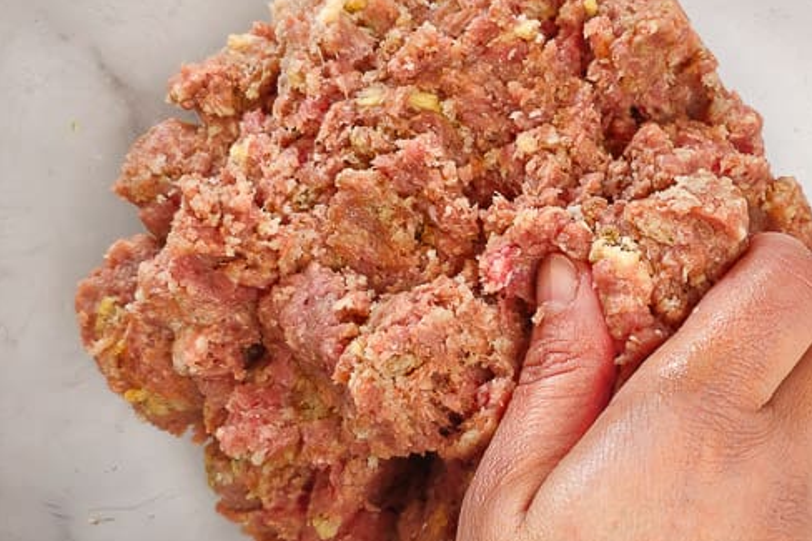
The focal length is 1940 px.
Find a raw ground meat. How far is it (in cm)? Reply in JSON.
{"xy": [413, 240], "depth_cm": 34.6}
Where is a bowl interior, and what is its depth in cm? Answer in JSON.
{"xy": [113, 506], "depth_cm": 39.3}
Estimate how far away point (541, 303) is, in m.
0.340
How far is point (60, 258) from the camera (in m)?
0.389
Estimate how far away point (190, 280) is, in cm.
35.0
